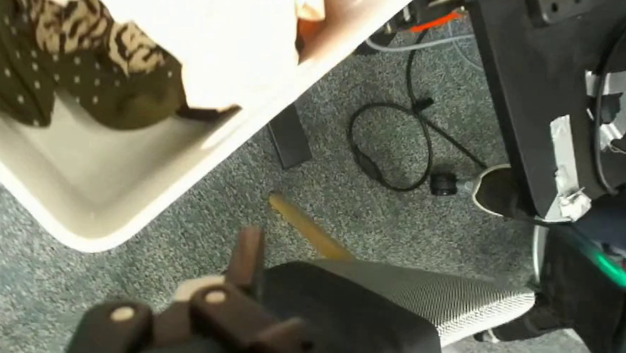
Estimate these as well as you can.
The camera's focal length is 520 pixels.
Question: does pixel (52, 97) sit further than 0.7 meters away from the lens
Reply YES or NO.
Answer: NO

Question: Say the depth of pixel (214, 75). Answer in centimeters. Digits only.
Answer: 34.7

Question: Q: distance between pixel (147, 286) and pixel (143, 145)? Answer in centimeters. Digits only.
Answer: 74.4

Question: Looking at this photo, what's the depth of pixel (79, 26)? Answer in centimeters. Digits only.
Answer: 35.9

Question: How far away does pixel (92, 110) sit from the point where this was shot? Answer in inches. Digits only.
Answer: 15.2

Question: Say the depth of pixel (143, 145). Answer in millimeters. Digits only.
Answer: 412

